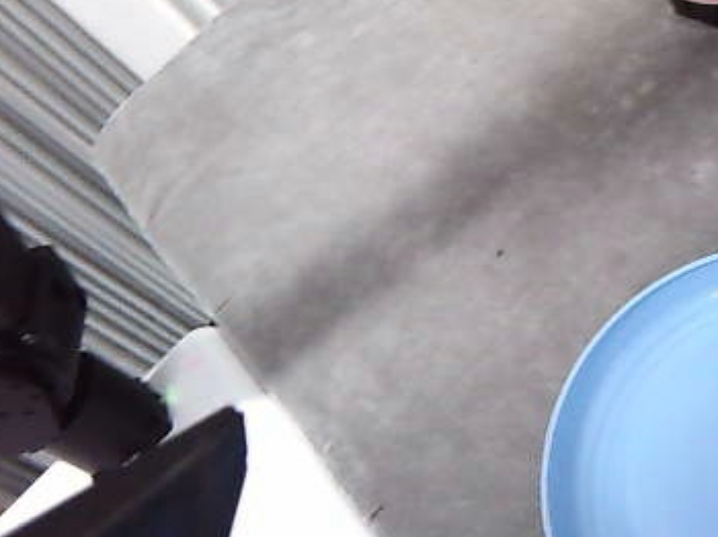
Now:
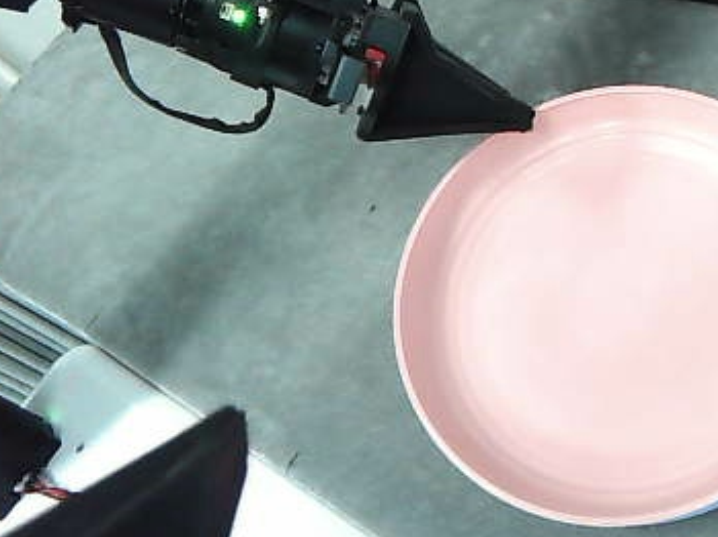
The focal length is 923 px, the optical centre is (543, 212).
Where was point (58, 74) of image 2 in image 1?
[234, 36]
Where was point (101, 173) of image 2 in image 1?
[255, 150]
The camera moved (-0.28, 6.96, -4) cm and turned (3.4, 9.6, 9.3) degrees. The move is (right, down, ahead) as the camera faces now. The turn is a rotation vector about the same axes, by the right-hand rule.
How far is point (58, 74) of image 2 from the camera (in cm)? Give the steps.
Match in image 1: (234, 36)
Lens distortion: small
Corrected for the turn = (234, 36) rotated by (-3.4, -9.6, -9.3) degrees = (32, 149)
Disparity in y = 149 - 74 = 75 px
Pixels from centre = 149 - 212 = -63 px
Depth = (focal length · move down - pixels from centre · move ahead) / disparity = (923 · 6.96 - (-63) · (-4)) / 75 = (6424.08 - 252) / 75 = 6172.08 / 75 = 82.3 cm
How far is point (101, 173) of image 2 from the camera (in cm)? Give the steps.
Match in image 1: (255, 150)
Lens distortion: small
Corrected for the turn = (255, 150) rotated by (-3.4, -9.6, -9.3) degrees = (73, 266)
Disparity in y = 266 - 173 = 93 px
Pixels from centre = 266 - 212 = 54 px
Depth = (focal length · move down - pixels from centre · move ahead) / disparity = (923 · 6.96 - 54 · (-4)) / 93 = (6424.08 - (-216)) / 93 = 6640.08 / 93 = 71.4 cm
